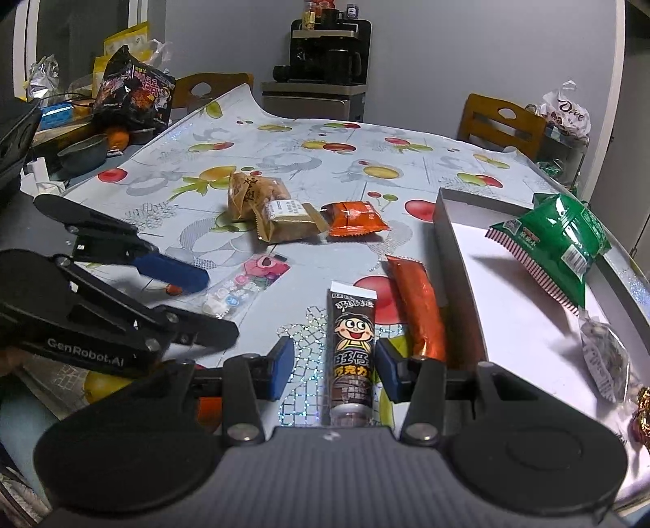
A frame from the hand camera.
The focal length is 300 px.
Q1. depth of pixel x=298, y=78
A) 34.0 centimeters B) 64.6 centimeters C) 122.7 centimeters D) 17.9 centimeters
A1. C

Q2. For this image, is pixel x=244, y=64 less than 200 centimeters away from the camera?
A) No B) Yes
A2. B

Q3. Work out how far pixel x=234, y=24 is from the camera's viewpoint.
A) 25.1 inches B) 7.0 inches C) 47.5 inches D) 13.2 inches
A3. C

